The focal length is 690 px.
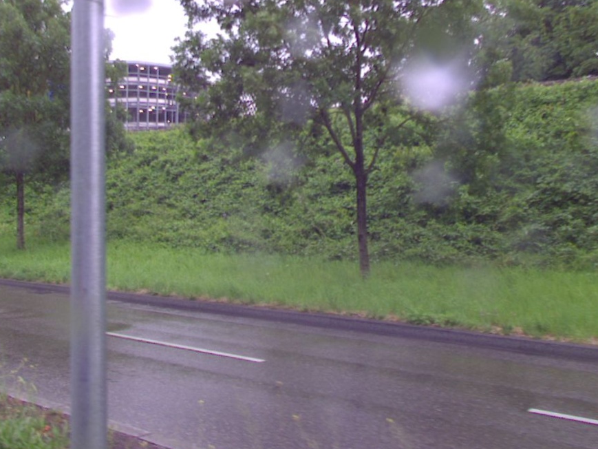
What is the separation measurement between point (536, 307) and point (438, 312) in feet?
5.47

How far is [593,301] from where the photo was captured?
11.5m

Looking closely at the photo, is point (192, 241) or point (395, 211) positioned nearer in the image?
point (395, 211)

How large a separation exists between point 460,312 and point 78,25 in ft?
27.6

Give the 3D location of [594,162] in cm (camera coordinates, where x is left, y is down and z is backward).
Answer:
(-814, -169, -1957)

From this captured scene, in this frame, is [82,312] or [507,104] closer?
[507,104]

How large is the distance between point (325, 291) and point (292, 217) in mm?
10963

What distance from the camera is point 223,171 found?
29.1 m

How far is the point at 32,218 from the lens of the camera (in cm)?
3376

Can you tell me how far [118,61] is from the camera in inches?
959

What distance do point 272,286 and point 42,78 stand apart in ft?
59.5

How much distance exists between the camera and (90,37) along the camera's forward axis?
10.2 feet

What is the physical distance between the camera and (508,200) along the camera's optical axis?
19.8 m

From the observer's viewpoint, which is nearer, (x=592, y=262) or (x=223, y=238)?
(x=592, y=262)

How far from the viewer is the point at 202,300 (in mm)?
13094

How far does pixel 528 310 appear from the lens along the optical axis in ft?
34.5

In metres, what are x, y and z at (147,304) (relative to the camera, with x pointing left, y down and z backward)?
(3.03, 1.54, -13.58)

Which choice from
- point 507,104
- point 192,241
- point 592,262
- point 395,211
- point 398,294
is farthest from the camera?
point 192,241

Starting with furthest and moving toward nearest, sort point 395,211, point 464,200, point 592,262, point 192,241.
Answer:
1. point 192,241
2. point 395,211
3. point 592,262
4. point 464,200

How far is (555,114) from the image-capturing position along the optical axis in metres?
21.7

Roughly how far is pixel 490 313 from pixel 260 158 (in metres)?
5.49

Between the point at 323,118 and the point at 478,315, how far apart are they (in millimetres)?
7885

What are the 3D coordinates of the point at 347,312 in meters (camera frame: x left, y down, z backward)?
(-0.76, 1.37, -11.29)
